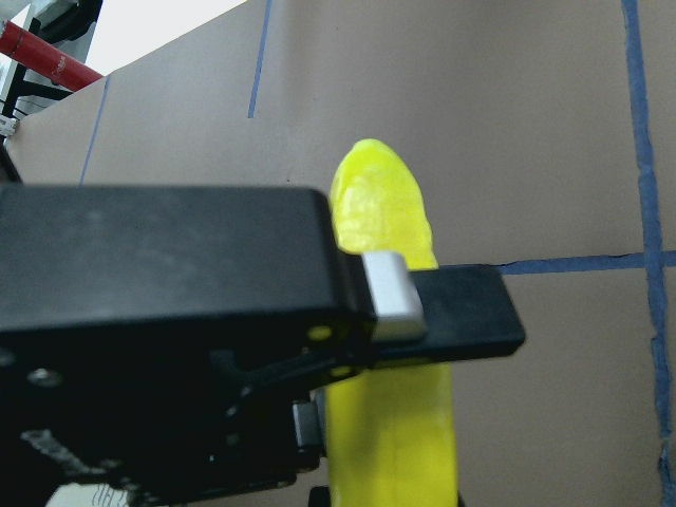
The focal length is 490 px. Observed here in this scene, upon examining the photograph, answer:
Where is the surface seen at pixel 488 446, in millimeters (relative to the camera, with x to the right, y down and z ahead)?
(100, 131, 329)

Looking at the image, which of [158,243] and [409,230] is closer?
[158,243]

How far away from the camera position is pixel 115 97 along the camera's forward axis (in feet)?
2.695

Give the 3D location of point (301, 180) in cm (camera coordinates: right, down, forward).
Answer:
(-3.9, -7.4, 50.5)

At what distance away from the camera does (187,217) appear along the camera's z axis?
2.97 inches

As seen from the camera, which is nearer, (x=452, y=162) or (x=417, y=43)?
(x=452, y=162)

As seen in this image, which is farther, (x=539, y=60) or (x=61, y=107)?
(x=61, y=107)

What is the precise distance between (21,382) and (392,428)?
72mm

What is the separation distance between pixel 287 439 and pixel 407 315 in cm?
6.9

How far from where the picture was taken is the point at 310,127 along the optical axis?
1.704 feet

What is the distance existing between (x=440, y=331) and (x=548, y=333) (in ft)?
0.875

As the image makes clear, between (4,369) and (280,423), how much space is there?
69 millimetres

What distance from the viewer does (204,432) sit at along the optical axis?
0.114 metres

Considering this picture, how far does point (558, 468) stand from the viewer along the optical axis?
301 mm

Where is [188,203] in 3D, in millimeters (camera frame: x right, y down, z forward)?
(-24, -8, 77)

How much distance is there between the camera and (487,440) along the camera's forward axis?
330mm

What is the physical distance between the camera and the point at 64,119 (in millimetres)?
928

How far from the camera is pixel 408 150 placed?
436 mm

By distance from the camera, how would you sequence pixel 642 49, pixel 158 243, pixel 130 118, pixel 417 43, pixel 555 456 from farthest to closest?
1. pixel 130 118
2. pixel 417 43
3. pixel 642 49
4. pixel 555 456
5. pixel 158 243

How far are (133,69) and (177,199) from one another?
0.850 m

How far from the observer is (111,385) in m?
0.085

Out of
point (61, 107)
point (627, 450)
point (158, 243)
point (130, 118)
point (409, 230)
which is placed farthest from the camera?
point (61, 107)

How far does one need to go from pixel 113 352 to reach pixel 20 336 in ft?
0.042
